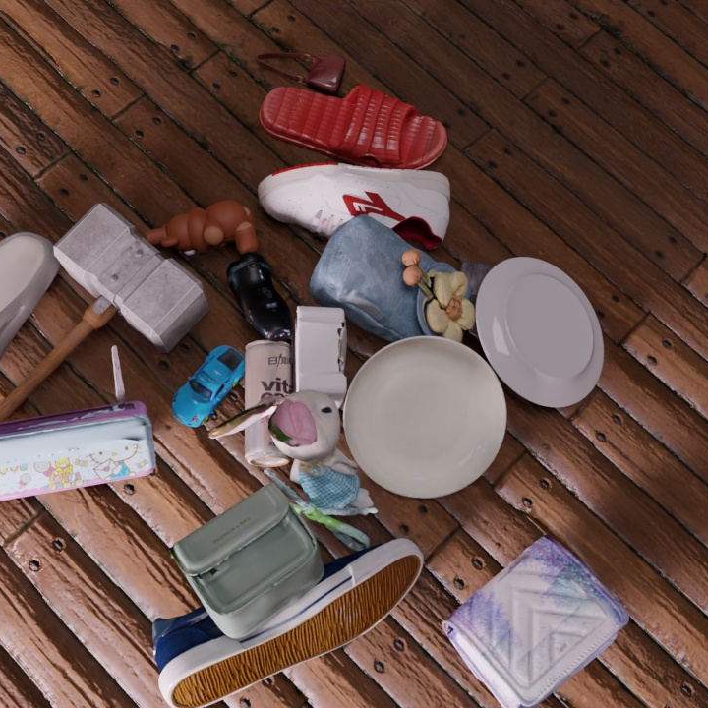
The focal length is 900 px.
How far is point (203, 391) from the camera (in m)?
1.01
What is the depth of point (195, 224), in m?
1.05
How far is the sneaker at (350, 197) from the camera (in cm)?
110.3
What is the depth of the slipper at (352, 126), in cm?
116.4
